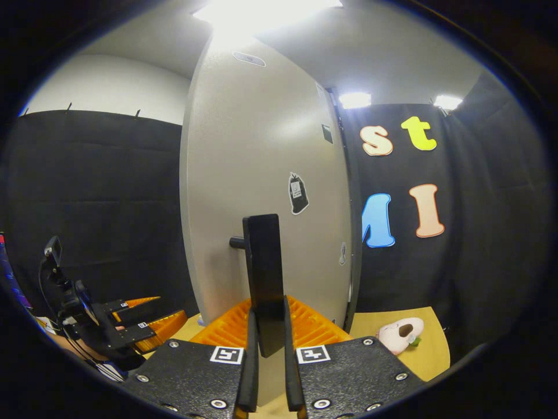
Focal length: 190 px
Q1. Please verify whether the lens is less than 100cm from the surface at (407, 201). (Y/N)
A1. Y

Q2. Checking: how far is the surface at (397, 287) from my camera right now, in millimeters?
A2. ~719mm

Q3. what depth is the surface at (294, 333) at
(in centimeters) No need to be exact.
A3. ~8cm

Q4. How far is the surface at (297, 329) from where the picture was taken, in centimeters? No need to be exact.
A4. ~9cm

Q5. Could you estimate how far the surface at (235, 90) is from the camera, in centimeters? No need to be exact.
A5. ~15cm

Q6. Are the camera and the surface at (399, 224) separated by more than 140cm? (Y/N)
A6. N

